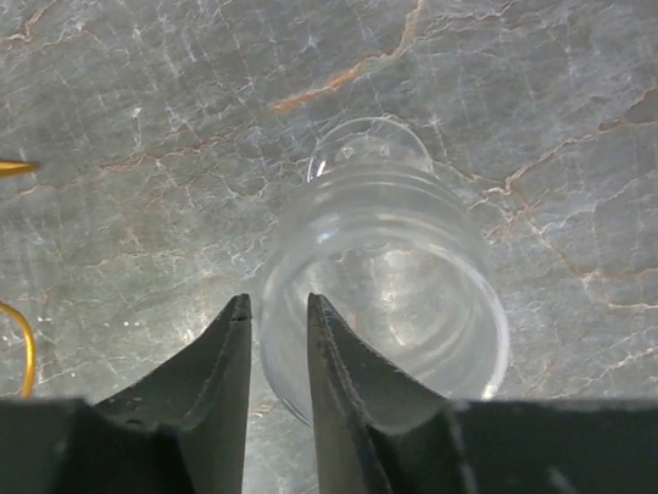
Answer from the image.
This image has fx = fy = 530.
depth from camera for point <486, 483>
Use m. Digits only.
0.032
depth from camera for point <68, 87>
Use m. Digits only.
0.299
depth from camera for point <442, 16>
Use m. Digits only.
0.279
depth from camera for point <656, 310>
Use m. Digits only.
0.300
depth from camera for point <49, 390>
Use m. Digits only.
0.340
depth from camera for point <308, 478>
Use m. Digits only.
0.337
